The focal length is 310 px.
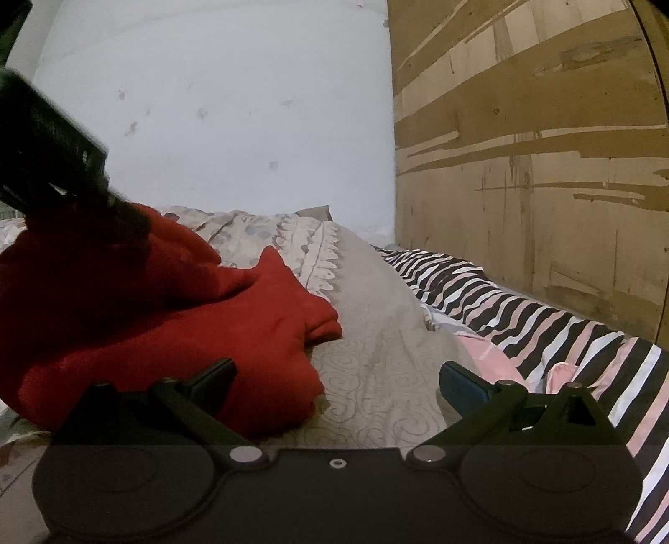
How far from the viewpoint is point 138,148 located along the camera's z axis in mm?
1249

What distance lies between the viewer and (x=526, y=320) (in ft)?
1.049

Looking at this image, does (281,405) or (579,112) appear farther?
(579,112)

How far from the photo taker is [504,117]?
2.091 feet

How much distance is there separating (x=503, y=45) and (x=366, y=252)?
68.9cm

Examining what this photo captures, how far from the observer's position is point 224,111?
1292 millimetres

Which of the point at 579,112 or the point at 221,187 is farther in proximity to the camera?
the point at 221,187

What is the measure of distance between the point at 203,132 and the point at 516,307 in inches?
59.99

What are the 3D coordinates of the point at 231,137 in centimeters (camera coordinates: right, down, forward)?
(-52.0, -73.1, 133.4)

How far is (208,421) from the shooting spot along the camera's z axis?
66mm

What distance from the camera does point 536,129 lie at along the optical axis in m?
0.541

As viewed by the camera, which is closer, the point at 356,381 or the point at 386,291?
the point at 356,381

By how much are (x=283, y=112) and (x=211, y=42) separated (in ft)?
2.034

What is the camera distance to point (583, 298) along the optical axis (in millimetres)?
475

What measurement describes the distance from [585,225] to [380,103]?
1.281m

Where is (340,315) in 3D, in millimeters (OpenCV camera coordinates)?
(2, 26, 297)

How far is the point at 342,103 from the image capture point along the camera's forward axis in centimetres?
137.3

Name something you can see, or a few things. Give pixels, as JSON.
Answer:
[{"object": "crumpled red fleece garment", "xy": [159, 318]}]
